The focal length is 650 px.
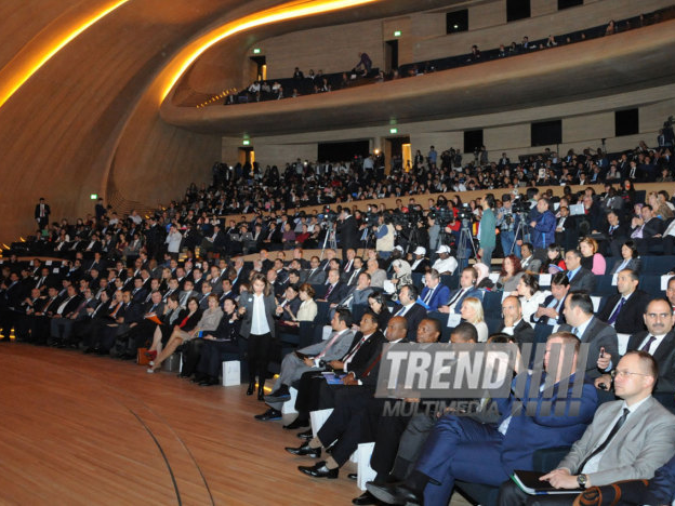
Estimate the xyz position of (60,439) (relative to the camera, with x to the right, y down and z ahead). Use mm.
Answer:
(-2038, 1370, 4774)

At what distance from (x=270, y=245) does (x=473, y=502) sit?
980 centimetres

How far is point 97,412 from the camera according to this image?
18.6ft

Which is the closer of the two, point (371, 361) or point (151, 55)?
point (371, 361)

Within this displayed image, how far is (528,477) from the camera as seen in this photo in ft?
9.19

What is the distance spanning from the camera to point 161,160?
21194mm

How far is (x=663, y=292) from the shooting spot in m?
5.93

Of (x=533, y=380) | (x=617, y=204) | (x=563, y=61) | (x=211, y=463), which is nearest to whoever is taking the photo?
(x=533, y=380)

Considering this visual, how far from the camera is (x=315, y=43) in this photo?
864 inches

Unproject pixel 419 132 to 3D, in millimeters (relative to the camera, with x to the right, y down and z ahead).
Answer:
(2460, -3633, 19598)

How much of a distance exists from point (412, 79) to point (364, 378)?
13650mm

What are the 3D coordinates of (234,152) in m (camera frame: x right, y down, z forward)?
(-3.66, -3.55, 23.04)

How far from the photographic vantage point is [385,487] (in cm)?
322

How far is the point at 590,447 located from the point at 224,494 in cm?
199

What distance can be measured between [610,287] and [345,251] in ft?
17.1

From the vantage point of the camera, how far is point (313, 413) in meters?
4.65

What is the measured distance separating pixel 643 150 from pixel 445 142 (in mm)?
7077

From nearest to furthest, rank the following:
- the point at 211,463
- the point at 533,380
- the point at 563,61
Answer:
the point at 533,380, the point at 211,463, the point at 563,61

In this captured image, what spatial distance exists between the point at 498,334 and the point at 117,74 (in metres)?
17.5

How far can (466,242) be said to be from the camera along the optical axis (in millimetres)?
9831

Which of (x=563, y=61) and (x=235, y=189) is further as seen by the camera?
(x=235, y=189)

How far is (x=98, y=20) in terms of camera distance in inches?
646
